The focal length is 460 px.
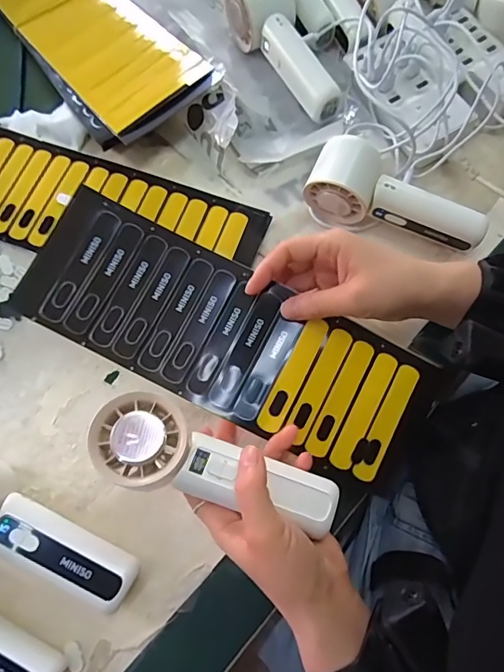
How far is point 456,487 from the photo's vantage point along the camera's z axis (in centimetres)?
38.5

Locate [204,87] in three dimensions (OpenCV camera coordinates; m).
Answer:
(-0.043, -0.230, 0.442)

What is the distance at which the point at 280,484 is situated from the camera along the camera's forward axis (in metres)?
0.28

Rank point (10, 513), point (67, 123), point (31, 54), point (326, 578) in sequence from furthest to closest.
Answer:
point (31, 54) → point (67, 123) → point (10, 513) → point (326, 578)

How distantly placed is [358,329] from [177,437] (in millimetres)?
153

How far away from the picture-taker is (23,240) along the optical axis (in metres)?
0.43

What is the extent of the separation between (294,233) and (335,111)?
135mm

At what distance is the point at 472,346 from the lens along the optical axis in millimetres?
310

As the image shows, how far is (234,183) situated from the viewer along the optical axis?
1.456 feet

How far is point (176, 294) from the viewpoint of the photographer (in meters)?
0.35

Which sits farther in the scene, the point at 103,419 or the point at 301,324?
the point at 301,324

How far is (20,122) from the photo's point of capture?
1.562 ft

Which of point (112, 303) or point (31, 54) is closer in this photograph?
point (112, 303)

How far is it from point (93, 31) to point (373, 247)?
1.317 feet

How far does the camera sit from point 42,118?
467 mm

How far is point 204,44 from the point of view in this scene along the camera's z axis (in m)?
0.45

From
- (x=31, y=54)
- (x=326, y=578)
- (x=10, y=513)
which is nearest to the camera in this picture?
(x=326, y=578)

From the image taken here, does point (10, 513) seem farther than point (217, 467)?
Yes

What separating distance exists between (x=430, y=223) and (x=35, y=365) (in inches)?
13.82

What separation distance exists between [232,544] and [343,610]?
76 millimetres

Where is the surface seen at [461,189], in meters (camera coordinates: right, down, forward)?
(0.207, -0.143, 0.443)

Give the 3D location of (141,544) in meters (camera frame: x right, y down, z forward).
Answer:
(-0.081, 0.156, 0.342)

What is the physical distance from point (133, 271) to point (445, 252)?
27.6 cm
